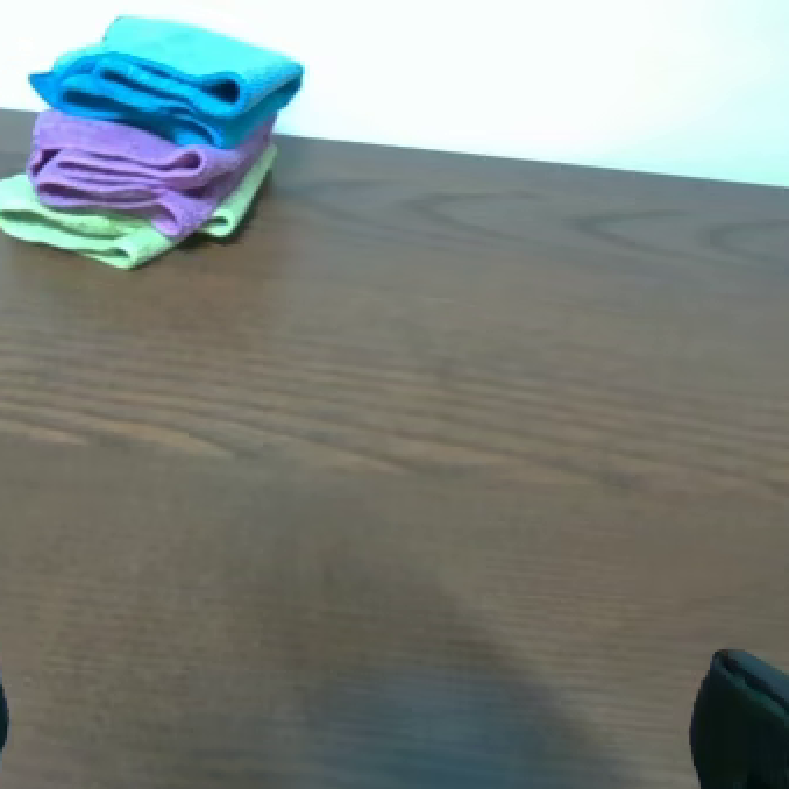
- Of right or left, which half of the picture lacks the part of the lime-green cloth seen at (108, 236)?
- right
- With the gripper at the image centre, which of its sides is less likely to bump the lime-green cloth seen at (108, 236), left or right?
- right
